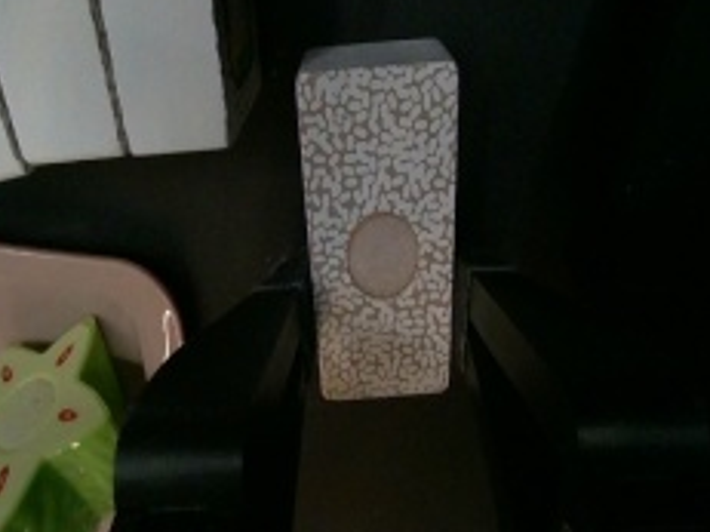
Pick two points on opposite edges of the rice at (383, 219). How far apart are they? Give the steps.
True size ≈ 3.5 cm
Edges: (308, 219), (453, 219)
Size in pixels = 453 - 308 = 145 px
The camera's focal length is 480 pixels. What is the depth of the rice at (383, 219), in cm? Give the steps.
Depth = focal length · true size / size in pixels = 480 · 3.5 / 145 = 11.6 cm
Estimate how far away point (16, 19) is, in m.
0.090
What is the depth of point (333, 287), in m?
0.121
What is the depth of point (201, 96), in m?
0.095
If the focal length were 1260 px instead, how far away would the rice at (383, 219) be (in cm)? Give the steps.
Depth = focal length · true size / size in pixels = 1260 · 3.5 / 145 = 30.4 cm
